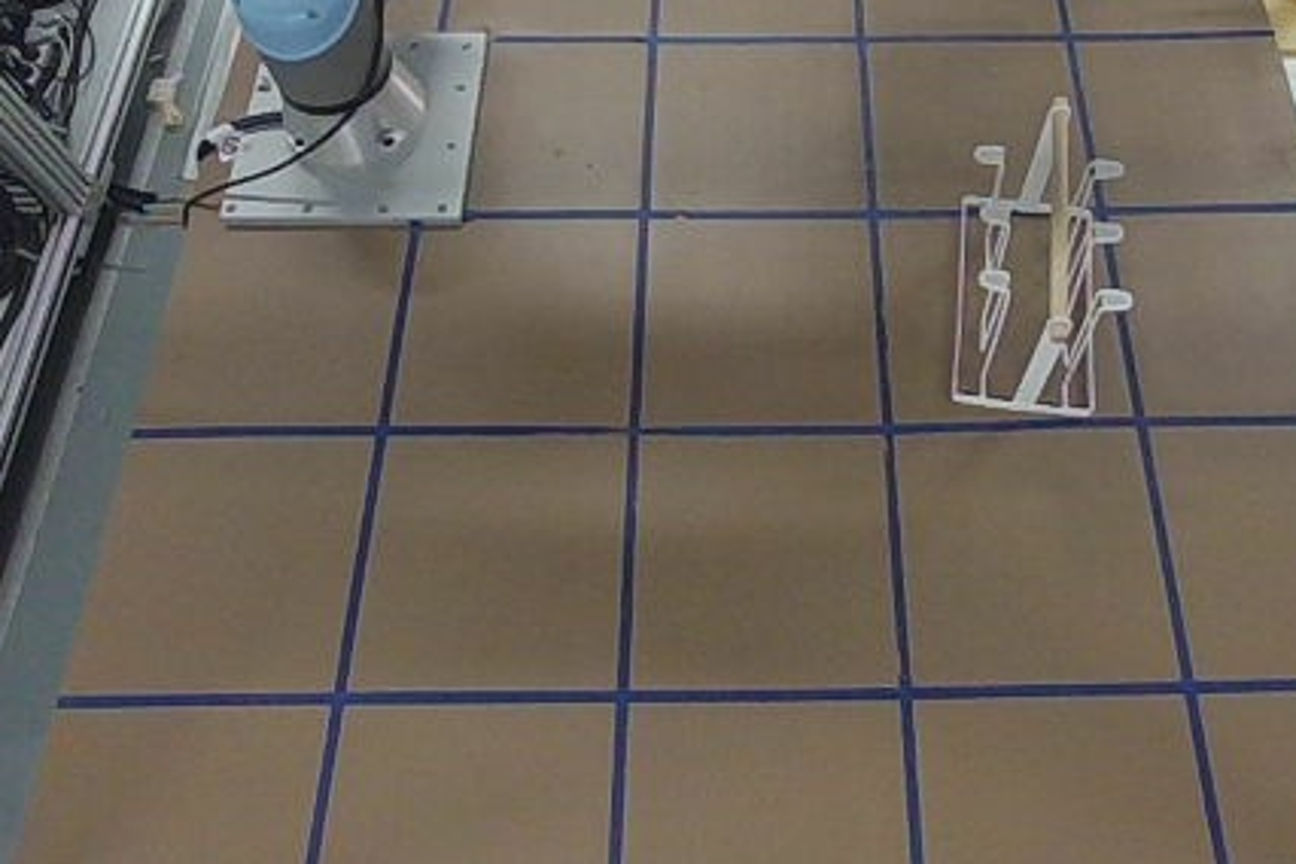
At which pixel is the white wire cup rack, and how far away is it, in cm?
(1026, 275), 113.8 cm
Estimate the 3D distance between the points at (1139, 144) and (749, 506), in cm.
58.4
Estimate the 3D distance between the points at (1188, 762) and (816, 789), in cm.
30.3
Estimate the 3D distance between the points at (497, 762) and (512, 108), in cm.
67.4
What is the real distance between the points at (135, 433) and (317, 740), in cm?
35.1
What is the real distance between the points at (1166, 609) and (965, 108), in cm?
56.1
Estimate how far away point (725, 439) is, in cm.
105.9
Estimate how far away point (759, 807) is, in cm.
90.5
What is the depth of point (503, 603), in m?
0.984
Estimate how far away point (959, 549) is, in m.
1.003
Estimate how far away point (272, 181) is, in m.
1.182
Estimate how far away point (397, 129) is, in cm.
117.4
